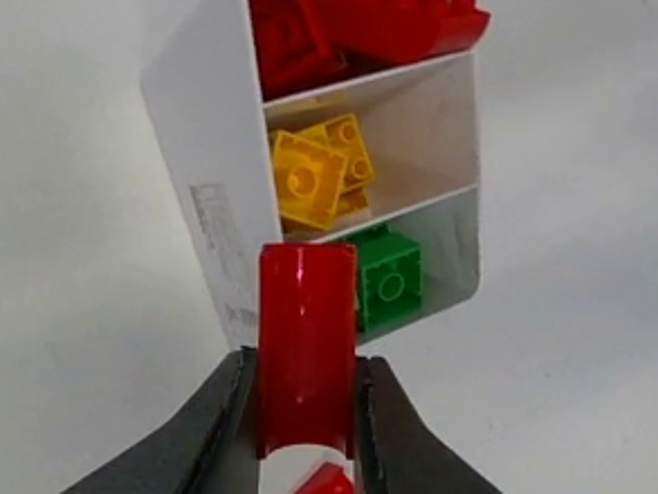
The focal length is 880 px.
### I need the actual distance from the tray at 194,93 to the spot at pixel 59,187, not the on-screen one. Answer in centimeters. A rough figure will do. Use a full sentence.
Measured point to point, the tray at 194,93 and the spot at pixel 59,187 are 8 centimetres apart.

### I need the actual distance from the spot at pixel 90,465 to the spot at pixel 364,212, not the on-screen one. Answer in centimeters. A rough figure will do. Use a full sentence.
Measured point to point, the spot at pixel 90,465 and the spot at pixel 364,212 are 16 centimetres apart.

### I need the actual distance from the spot at pixel 1,474 to the spot at pixel 149,306, not the on-screen one. Answer in centimeters. A rough figure will do. Use a full sentence.
Measured point to point, the spot at pixel 1,474 and the spot at pixel 149,306 are 9 centimetres apart.

### I need the actual distance from the red brick at 306,310 to the spot at pixel 369,313, not the on-screen one. Answer in centimeters. A rough figure will do. Use a full sentence.
Measured point to point, the red brick at 306,310 and the spot at pixel 369,313 are 24 centimetres apart.

### the depth at the spot at pixel 369,313, in centimeters? A rough figure will do. Answer in a sentence.
The distance from the camera to the spot at pixel 369,313 comes out to 38 centimetres.

### Okay, the tray at 194,93 versus the red brick at 306,310: which one's closer to the camera? Use a full sentence.
For the tray at 194,93 versus the red brick at 306,310, closer to the camera is the red brick.

